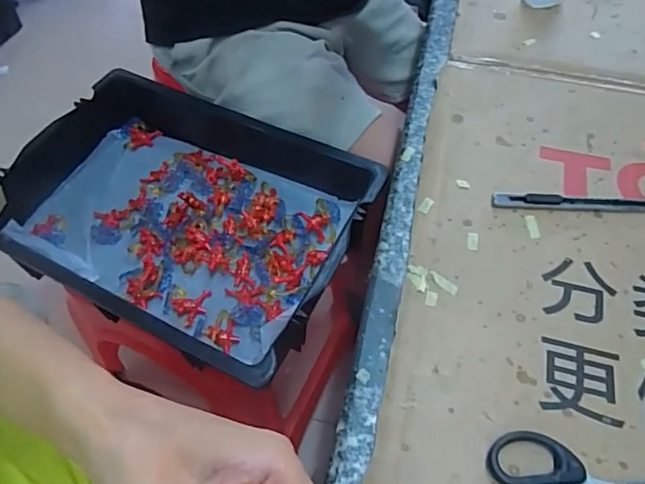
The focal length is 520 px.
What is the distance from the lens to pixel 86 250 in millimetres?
663

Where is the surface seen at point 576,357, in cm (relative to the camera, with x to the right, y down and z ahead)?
(16.6, 7.6, 34.6)

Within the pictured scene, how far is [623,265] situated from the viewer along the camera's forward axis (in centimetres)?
38.3

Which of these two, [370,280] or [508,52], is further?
[508,52]

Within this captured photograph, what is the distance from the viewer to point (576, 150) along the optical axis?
0.45 m

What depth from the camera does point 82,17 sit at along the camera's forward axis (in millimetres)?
1861

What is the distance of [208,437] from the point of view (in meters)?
0.21

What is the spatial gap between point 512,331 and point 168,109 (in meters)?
0.58

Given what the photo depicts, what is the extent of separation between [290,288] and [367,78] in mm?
487

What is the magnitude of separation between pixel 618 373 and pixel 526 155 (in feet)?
0.62

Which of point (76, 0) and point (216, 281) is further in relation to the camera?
point (76, 0)

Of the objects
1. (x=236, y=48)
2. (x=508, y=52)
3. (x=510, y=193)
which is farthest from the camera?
(x=236, y=48)

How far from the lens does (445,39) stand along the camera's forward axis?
1.783 feet

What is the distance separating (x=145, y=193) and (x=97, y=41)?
1463 millimetres

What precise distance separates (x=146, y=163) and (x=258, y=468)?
632mm

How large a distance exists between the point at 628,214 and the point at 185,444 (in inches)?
14.60

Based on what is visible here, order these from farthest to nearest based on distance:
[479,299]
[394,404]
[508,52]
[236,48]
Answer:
1. [236,48]
2. [508,52]
3. [479,299]
4. [394,404]

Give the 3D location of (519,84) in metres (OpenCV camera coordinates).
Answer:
(0.186, -0.150, 0.488)

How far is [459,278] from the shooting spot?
377 millimetres

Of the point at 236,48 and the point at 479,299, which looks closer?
the point at 479,299

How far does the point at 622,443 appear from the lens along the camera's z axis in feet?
1.04

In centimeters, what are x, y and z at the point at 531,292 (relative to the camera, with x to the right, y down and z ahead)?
(14.8, 3.6, 37.1)

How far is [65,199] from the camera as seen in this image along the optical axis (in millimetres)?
722
